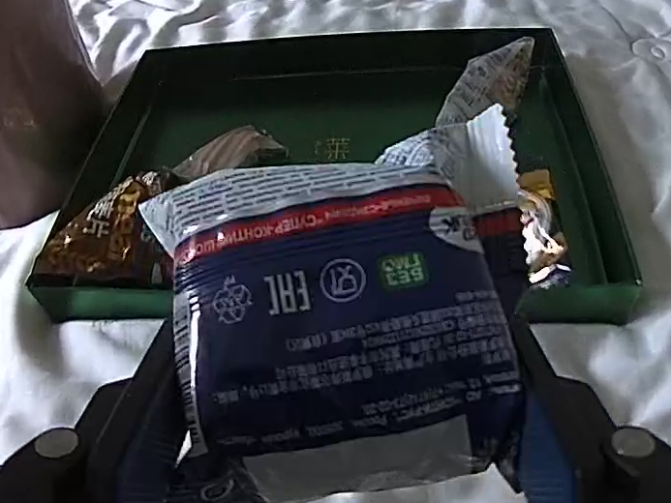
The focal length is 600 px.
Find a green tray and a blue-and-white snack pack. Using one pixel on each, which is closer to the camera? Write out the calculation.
Green tray: pixel (337, 98), depth ≈ 40.6 cm
Blue-and-white snack pack: pixel (342, 342), depth ≈ 9.3 cm
Depths: 9.3 < 40.6
Answer: blue-and-white snack pack
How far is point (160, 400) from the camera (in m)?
0.089
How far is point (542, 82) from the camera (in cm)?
39.7
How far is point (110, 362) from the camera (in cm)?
25.4
